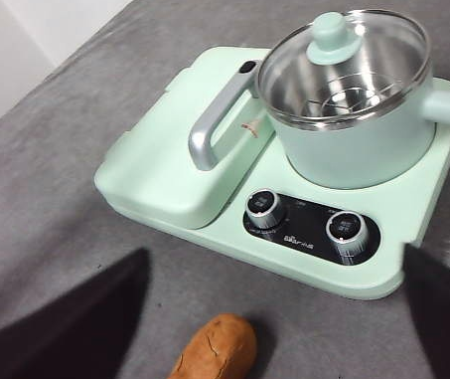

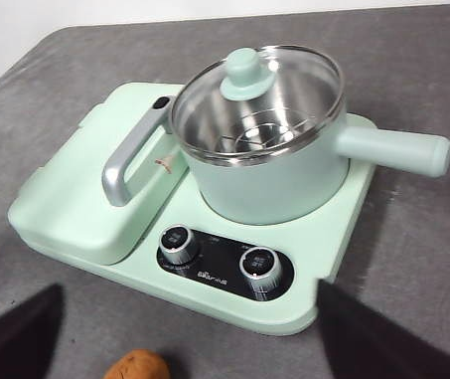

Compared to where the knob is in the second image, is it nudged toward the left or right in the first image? right
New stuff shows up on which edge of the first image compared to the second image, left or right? left
